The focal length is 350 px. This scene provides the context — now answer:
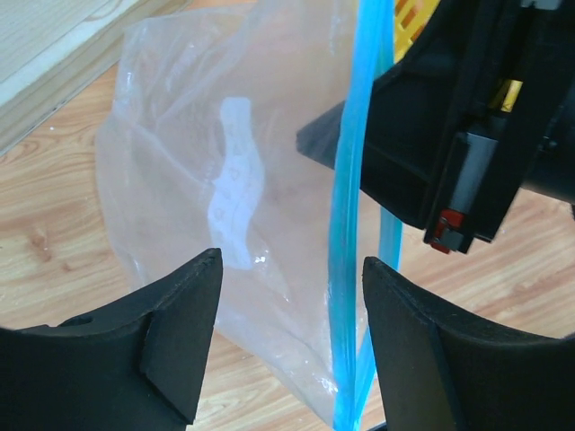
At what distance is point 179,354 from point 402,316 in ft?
0.207

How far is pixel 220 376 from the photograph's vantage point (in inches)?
13.63

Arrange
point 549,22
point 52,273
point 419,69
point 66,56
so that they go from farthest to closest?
point 52,273 → point 66,56 → point 419,69 → point 549,22

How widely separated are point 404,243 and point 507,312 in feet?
0.502

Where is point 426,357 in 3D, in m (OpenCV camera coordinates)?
(0.030, 0.031, 0.079)

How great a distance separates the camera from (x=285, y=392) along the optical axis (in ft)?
1.168

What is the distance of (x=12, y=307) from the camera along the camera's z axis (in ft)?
1.050

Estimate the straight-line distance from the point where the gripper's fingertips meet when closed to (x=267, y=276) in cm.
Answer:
21.9

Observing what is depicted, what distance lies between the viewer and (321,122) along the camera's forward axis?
0.543 ft

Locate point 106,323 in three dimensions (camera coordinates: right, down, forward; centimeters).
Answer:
(-3.9, 2.2, 7.2)

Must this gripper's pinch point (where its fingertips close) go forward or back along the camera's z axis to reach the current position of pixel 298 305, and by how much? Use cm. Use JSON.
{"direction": "forward", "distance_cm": 21.0}

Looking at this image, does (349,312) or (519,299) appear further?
(519,299)

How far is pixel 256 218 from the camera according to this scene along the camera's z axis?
369 millimetres

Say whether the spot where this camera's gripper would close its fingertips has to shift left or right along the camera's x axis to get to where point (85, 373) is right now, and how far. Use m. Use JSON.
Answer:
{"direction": "left", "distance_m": 0.032}

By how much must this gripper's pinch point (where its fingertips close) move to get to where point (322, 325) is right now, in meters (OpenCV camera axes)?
(0.031, 0.090, 0.209)

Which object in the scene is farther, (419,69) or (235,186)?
(235,186)

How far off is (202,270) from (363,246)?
0.290 metres

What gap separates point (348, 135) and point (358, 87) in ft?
0.060

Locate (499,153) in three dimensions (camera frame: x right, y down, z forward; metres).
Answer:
(0.058, -0.018, 0.097)

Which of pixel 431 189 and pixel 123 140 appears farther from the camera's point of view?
pixel 123 140

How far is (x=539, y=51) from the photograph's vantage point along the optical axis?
0.081m

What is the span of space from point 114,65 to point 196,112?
0.099 meters

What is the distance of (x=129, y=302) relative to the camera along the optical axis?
0.294ft

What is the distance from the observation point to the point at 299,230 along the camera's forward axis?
1.235 ft

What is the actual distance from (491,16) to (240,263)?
30.8cm

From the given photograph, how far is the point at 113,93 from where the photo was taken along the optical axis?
1.181 ft

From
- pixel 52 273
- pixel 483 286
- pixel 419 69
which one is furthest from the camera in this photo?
pixel 483 286
